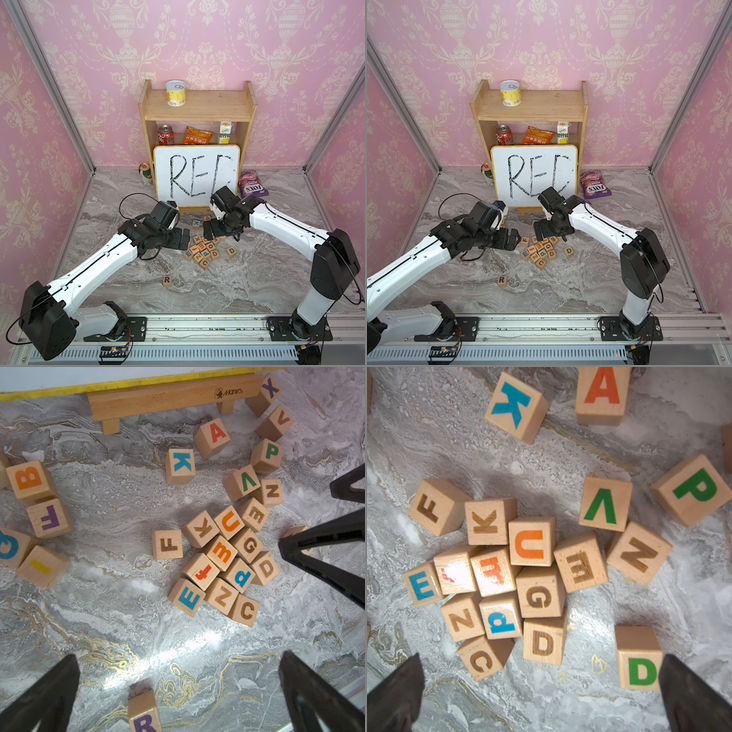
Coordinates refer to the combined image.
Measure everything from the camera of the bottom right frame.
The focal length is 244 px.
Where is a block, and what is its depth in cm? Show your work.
Location: (603, 389)
Endpoints: (577, 388), (627, 393)
Apparent size = sqrt((627 - 577)^2 + (393 - 388)^2) = 50 px
Actual size: about 2.9 cm
Distance from the camera = focal length * actual size / apparent size = 244 * 2.9 / 50 = 14.2 cm
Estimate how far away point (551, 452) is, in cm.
18.4
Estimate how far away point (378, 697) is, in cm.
7.5
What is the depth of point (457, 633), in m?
0.19
